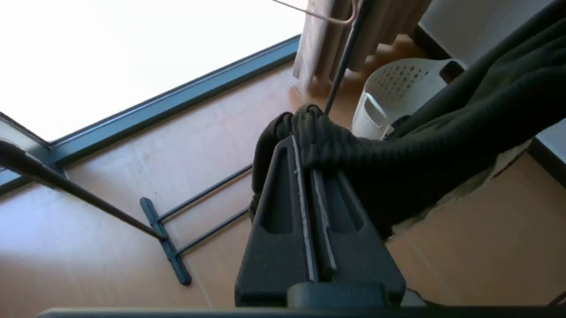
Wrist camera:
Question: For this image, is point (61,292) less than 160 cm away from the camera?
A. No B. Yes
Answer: B. Yes

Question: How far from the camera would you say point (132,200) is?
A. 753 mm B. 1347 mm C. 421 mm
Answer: B. 1347 mm

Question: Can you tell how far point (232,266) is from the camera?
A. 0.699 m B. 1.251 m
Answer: B. 1.251 m

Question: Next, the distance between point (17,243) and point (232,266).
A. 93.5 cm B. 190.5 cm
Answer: A. 93.5 cm

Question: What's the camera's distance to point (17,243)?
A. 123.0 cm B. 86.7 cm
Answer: A. 123.0 cm

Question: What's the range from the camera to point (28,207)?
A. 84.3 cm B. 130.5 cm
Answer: B. 130.5 cm

